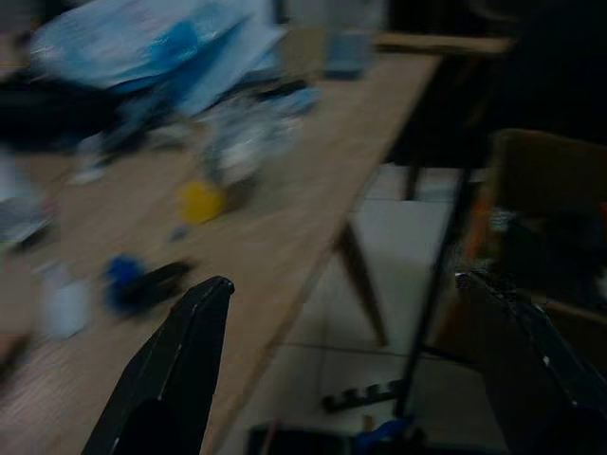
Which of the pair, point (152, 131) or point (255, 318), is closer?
point (255, 318)

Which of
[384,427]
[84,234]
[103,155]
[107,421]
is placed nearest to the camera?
[107,421]

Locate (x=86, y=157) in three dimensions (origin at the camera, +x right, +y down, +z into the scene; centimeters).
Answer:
(-18.6, -5.8, 32.2)

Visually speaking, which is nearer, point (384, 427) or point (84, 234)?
point (84, 234)

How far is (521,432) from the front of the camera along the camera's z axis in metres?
0.08

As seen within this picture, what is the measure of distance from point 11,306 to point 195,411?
0.20 metres

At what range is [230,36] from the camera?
16.07 inches

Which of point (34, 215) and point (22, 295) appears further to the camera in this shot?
point (34, 215)

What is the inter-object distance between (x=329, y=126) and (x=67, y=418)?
11.12 inches

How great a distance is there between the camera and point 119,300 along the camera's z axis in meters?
0.21

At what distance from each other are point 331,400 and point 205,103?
736 millimetres

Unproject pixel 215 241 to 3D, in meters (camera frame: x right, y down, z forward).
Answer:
(-0.061, 0.009, 0.250)

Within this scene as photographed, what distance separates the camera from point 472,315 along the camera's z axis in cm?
10.1

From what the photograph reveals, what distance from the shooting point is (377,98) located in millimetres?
400

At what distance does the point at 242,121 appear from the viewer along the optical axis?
31.8 centimetres

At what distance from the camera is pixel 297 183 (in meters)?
0.29

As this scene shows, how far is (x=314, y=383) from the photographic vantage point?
0.92 m

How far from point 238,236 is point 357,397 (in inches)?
29.56

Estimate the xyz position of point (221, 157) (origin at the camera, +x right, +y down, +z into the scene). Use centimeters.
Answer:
(-6.6, -5.1, 28.8)

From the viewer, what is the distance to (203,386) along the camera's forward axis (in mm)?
83

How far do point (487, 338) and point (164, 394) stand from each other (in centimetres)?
7.1

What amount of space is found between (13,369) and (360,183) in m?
0.24

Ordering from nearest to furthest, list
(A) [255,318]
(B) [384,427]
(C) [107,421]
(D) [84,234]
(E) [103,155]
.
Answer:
(C) [107,421] < (A) [255,318] < (D) [84,234] < (E) [103,155] < (B) [384,427]
